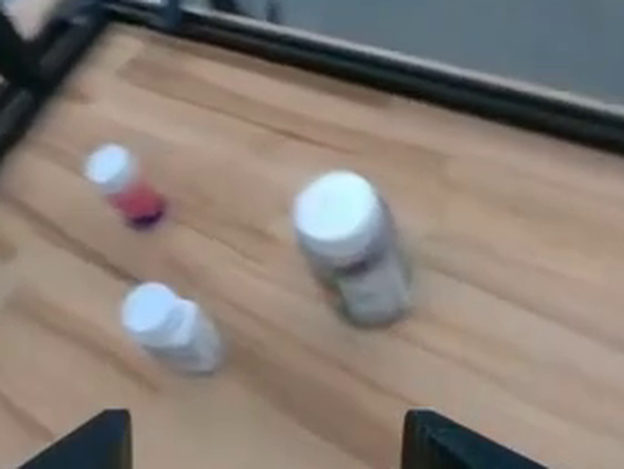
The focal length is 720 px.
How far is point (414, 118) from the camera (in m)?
0.58
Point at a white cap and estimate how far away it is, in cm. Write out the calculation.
Pixel: (338, 210)
Edge pixels: (308, 246), (369, 184)
Apparent size = sqrt((369 - 308)^2 + (246 - 184)^2) = 87 px
Real size: about 5.1 cm
Depth = focal length * real size / apparent size = 720 * 5.1 / 87 = 42.2 cm
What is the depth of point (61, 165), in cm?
73.3
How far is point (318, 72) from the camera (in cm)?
64.6
